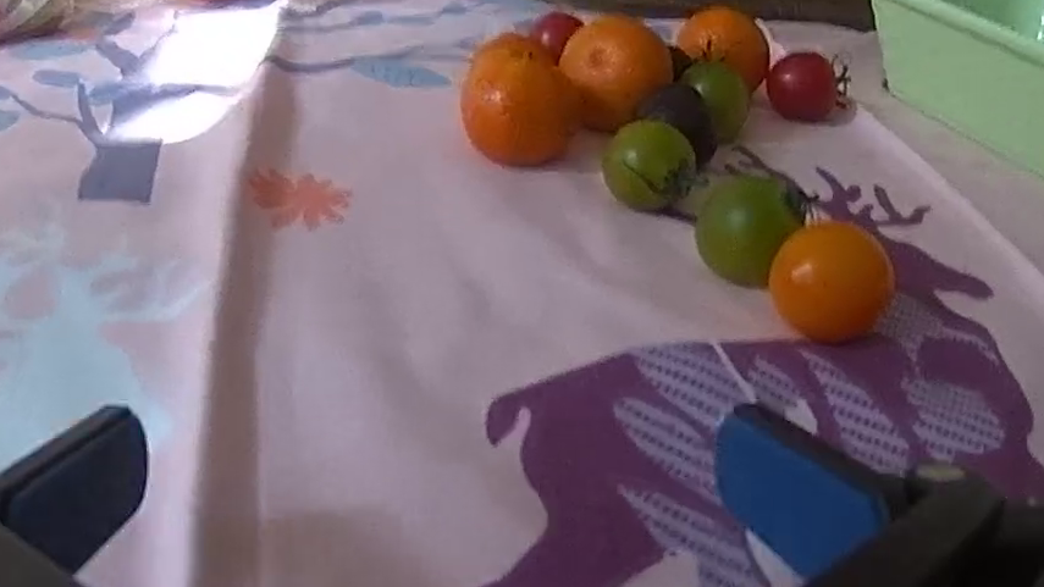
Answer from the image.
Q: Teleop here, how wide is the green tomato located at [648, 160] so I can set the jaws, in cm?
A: 2.7 centimeters
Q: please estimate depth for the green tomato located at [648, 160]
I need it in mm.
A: 259 millimeters
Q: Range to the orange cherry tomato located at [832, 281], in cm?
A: 20.4 centimeters
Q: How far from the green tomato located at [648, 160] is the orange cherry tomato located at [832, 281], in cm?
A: 7.2 centimeters
